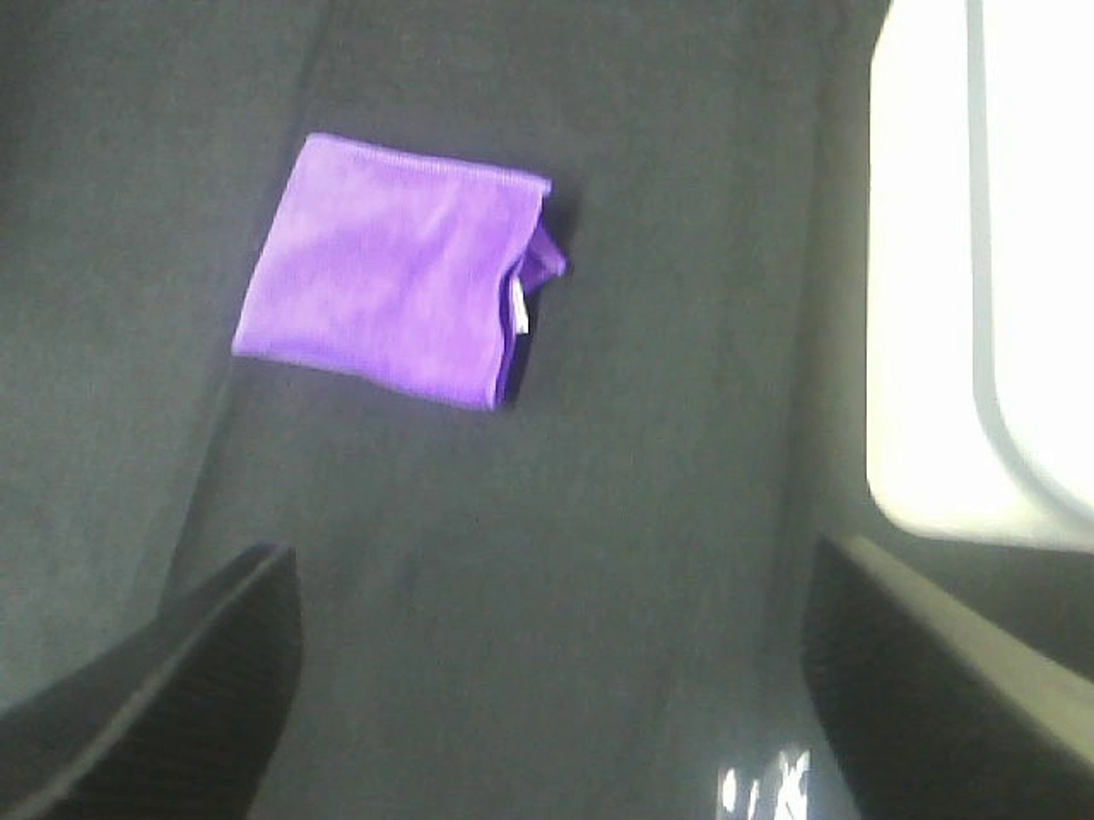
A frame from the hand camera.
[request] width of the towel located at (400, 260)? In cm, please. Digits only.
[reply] 16.3
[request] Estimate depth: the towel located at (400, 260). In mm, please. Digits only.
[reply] 512
